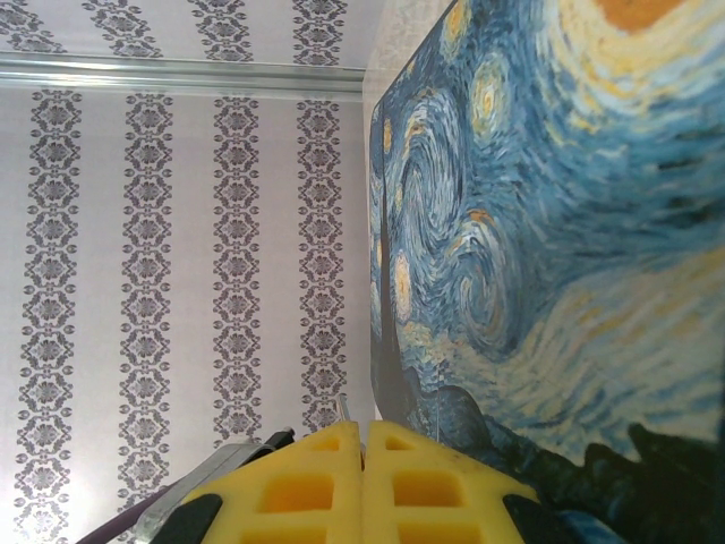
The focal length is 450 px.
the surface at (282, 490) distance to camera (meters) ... 0.072
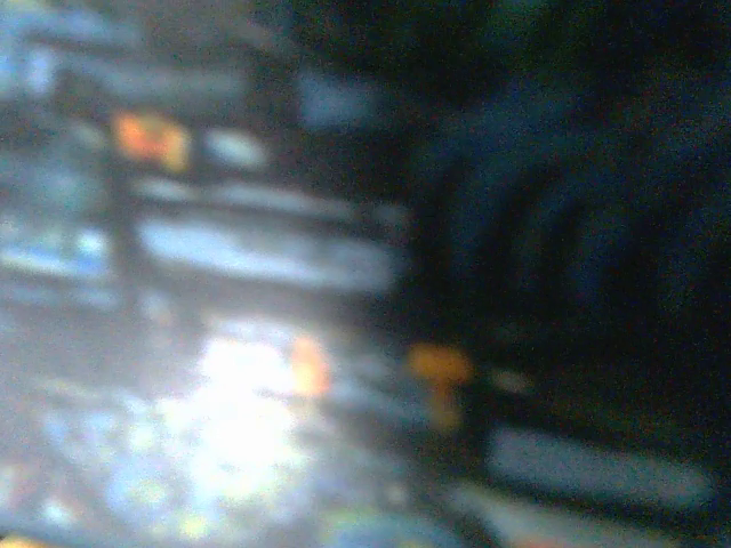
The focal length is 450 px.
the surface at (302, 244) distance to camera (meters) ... 0.094
